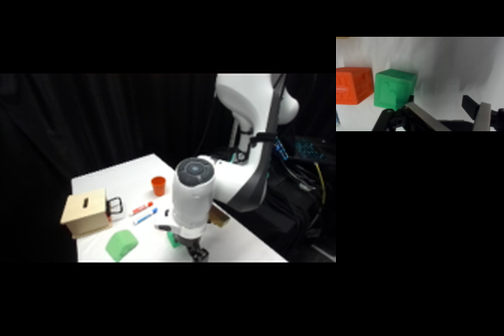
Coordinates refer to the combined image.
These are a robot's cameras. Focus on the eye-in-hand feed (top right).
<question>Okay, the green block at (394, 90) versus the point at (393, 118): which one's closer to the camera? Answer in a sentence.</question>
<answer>Of the green block at (394, 90) and the point at (393, 118), the camera is closer to the point at (393, 118).</answer>
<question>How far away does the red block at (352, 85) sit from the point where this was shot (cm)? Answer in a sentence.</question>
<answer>From the viewpoint of this photo, the red block at (352, 85) is 13.7cm away.</answer>
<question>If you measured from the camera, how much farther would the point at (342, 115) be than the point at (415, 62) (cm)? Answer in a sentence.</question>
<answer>The depth of the point at (342, 115) exceeds that of the point at (415, 62) by 4.1cm.</answer>
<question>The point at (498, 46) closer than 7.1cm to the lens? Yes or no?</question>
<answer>no</answer>
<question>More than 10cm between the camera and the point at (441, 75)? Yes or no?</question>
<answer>yes</answer>
